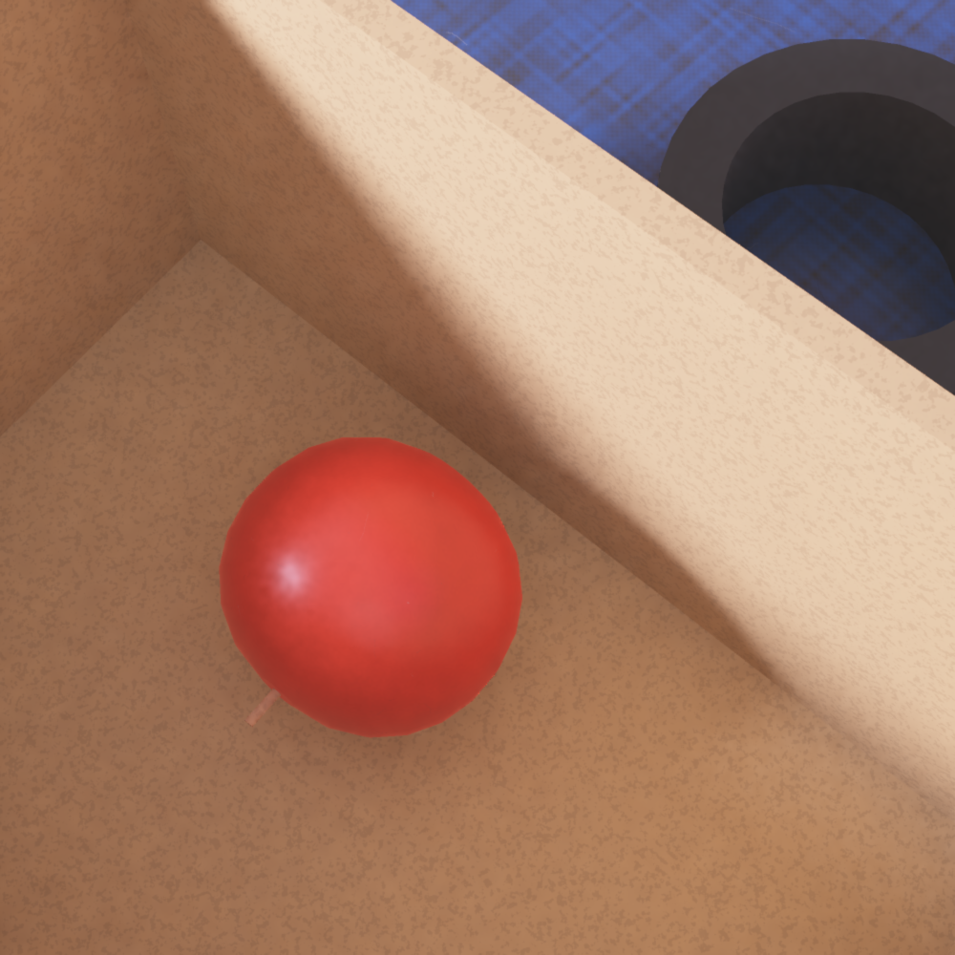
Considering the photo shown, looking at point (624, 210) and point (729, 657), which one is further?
point (729, 657)

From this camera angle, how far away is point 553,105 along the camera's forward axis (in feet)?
1.621

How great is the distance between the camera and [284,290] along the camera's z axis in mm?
456

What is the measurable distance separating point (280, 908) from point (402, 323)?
0.498ft

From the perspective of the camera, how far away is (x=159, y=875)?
0.408m

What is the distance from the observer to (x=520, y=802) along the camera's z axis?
41.4 cm

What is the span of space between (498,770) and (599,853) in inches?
1.31

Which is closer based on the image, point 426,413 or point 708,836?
point 708,836

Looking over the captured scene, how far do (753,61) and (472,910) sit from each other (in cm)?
24.1

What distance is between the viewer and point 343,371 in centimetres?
45.8

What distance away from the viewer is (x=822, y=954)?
0.401 m

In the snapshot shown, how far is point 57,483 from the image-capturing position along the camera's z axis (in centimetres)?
44.6

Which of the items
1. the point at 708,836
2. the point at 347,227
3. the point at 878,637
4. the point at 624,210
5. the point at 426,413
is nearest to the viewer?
the point at 624,210

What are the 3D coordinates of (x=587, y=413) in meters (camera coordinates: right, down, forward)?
(0.025, -0.015, 0.369)

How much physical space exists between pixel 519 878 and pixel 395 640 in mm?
85

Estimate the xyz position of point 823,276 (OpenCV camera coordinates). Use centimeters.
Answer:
(10.2, -5.9, 47.3)

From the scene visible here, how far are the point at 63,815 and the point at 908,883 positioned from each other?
217 mm

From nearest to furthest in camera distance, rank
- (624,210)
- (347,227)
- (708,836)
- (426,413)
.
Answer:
(624,210)
(347,227)
(708,836)
(426,413)

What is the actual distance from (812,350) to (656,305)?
3.8cm

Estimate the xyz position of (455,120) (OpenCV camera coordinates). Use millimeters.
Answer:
(-4, -67, 302)

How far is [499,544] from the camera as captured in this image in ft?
1.248

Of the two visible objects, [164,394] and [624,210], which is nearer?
[624,210]

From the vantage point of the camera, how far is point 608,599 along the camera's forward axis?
1.424 feet
